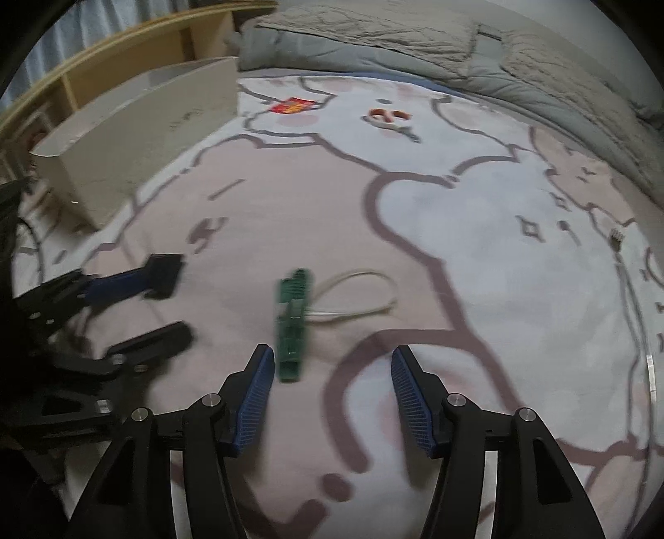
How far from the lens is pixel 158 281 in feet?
0.457

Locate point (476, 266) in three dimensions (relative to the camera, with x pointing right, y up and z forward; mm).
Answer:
(90, 12, 145)

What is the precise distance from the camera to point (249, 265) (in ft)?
0.493

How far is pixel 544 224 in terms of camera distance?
0.169m

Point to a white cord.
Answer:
[360,297]

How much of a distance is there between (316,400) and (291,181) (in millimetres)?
167

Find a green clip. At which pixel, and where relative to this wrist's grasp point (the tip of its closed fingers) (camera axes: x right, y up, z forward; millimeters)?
(292, 323), offset (-22, 17, -4)

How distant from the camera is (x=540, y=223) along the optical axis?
169 mm

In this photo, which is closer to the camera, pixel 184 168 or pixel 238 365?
pixel 238 365

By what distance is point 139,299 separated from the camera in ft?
0.457

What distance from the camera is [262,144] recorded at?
24.5 cm

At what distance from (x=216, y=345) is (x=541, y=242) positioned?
9.59 inches

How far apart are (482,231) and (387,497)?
0.176 m

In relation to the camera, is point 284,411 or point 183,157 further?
point 183,157

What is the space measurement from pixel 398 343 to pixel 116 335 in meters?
0.178

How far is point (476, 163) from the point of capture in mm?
219

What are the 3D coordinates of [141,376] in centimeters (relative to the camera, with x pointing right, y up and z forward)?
(-11.2, -5.3, 11.0)

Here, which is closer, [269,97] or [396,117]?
[396,117]

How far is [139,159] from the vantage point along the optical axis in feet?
0.692
